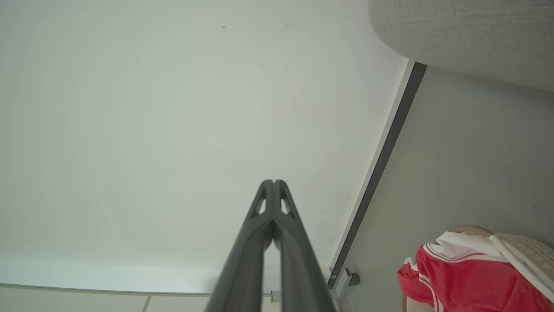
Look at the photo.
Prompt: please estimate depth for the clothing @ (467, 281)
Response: 14.0 in

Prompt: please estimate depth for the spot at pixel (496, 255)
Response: 11.9 in

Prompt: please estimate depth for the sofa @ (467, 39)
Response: 7.6 in

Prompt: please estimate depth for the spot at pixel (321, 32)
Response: 21.7 in

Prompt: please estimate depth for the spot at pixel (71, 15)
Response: 19.1 in

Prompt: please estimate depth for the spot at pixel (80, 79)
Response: 22.3 in

